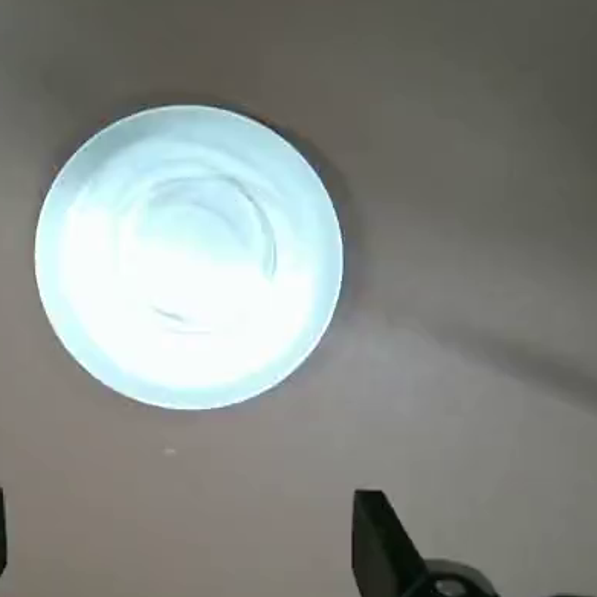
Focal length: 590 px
gripper advance needed to reach the white plate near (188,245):
222 millimetres
